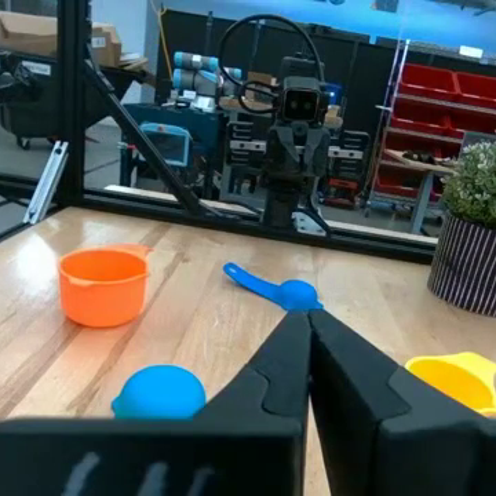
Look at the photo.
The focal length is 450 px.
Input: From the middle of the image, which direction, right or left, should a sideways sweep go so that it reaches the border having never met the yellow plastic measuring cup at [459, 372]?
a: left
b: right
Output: a
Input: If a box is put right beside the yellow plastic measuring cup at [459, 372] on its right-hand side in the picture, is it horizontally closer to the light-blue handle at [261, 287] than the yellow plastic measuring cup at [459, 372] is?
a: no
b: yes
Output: a
